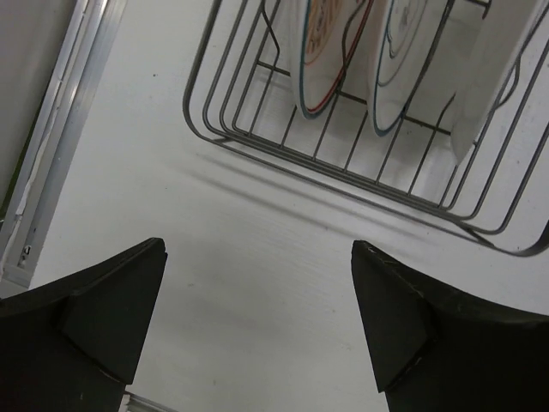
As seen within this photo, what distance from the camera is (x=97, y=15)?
13.14 inches

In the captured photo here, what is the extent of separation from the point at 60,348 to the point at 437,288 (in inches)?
3.73

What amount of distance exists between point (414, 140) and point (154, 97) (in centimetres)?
24.8

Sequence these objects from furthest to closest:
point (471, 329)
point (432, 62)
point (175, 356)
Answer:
point (175, 356) → point (432, 62) → point (471, 329)

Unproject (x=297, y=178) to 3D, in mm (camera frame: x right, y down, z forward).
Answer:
(28, -29, 320)

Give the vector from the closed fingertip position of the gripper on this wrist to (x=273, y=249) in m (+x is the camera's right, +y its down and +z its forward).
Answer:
(0.010, 0.022, 0.178)

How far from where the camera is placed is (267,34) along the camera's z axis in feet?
1.01

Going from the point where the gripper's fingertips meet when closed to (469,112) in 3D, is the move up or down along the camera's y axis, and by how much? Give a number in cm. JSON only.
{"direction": "up", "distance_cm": 7.3}

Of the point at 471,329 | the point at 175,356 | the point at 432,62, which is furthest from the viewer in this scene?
the point at 175,356

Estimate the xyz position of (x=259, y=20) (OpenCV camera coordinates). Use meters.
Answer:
(-0.008, -0.174, 0.308)

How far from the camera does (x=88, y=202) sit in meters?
0.33

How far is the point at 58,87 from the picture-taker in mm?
349

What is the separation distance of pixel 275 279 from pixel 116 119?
0.22m

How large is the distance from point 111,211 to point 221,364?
0.19 metres

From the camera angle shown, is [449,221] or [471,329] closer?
[471,329]

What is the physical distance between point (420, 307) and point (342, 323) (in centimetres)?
26.9

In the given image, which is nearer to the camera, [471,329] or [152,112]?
[471,329]

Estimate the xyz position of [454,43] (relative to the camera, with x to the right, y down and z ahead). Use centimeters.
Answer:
(17.0, -15.1, 30.4)

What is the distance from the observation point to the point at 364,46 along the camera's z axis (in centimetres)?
30.6

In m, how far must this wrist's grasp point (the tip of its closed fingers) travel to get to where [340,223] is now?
0.19

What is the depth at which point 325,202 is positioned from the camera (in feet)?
1.05

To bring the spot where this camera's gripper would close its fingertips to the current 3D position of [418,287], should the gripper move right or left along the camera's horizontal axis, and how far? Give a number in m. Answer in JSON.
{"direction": "right", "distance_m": 0.046}

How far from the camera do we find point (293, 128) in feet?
1.04

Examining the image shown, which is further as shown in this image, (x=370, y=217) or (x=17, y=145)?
(x=17, y=145)

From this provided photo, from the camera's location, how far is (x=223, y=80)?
315 millimetres

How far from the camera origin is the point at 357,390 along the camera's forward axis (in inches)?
13.30

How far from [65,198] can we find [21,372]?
1.005 feet
